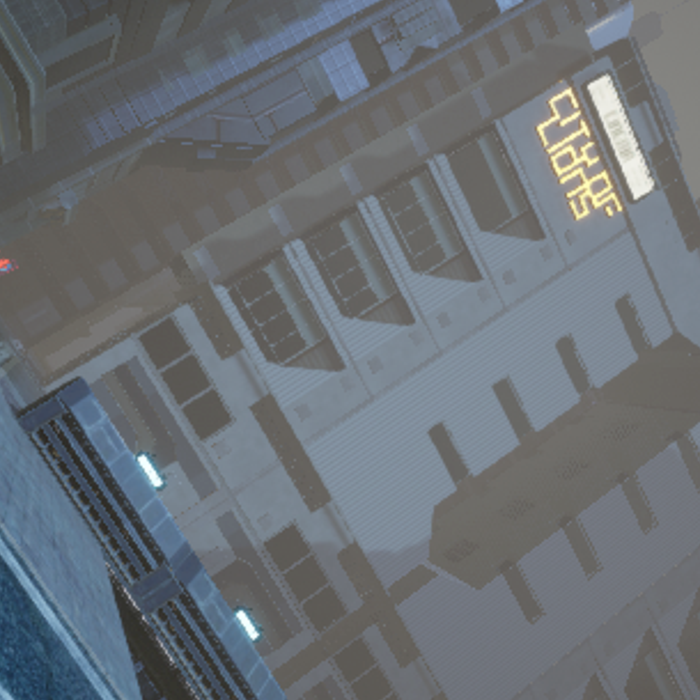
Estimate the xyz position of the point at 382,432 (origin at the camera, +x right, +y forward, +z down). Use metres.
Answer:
(1.97, 50.81, 5.82)

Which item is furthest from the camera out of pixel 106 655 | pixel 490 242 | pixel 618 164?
pixel 618 164

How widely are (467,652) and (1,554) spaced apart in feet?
170

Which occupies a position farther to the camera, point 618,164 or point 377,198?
point 618,164

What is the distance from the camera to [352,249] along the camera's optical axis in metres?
50.3

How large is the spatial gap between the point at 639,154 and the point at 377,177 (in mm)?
19689

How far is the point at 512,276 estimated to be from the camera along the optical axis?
5467cm

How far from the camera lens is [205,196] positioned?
61.4 m

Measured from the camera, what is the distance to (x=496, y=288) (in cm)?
5412

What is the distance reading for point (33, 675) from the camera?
6211 mm

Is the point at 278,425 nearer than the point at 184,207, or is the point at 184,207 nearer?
the point at 278,425

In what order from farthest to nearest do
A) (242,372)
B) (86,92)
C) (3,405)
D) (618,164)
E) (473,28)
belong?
(618,164)
(473,28)
(242,372)
(86,92)
(3,405)

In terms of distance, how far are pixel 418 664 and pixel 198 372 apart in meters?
26.5

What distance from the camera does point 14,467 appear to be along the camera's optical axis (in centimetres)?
1278

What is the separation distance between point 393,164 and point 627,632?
40606 mm

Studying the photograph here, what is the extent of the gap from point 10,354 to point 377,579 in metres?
29.7

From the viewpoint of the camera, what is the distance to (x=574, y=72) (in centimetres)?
5880

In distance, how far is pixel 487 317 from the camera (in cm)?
5391

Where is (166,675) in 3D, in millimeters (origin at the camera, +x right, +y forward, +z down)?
(-5289, 19970, 9352)

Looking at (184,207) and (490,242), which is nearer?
(490,242)

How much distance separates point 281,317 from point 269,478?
34.8 feet

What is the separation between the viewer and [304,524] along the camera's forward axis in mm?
48560

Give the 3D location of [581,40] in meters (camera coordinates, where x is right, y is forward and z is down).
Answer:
(17.19, 60.16, -23.35)
